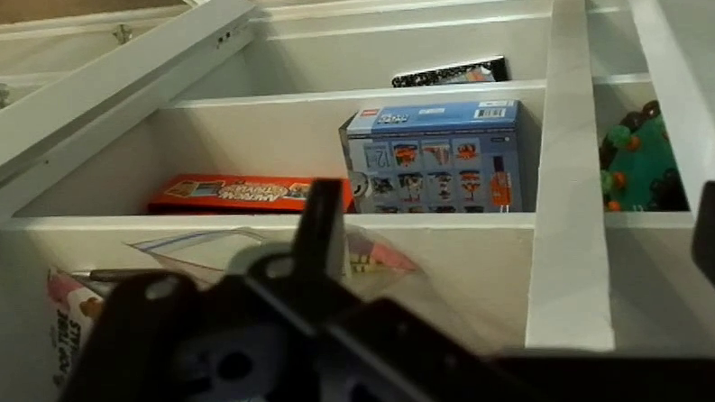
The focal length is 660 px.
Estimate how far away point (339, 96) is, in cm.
81.6
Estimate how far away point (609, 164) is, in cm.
73.4
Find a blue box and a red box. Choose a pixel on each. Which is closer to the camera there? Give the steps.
Blue box: at (431, 155), depth ≈ 74.0 cm
Red box: at (195, 193), depth ≈ 85.9 cm
Compare the depths: 74.0 < 85.9
Closer: blue box
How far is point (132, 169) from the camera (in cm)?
83.5
